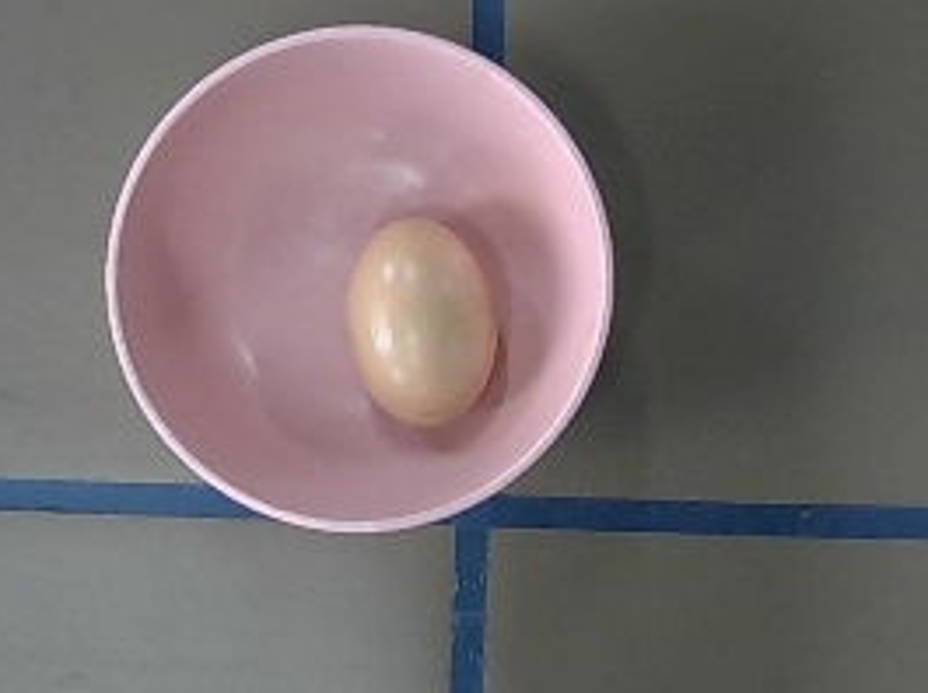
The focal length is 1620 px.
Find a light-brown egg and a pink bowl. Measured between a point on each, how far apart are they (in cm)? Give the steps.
Light-brown egg: at (421, 309), depth ~ 44.9 cm
Pink bowl: at (327, 134), depth ~ 46.5 cm
Gap in the image plane ~ 5.7 cm
Depth gap = 46.5 - 44.9 = 1.6 cm
Total distance = sqrt(gap in the image plane**2 + depth gap**2) = sqrt(5.7**2 + 1.6**2) = 5.9 cm
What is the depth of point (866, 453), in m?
0.481
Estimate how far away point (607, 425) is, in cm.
48.3
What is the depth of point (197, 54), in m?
0.485
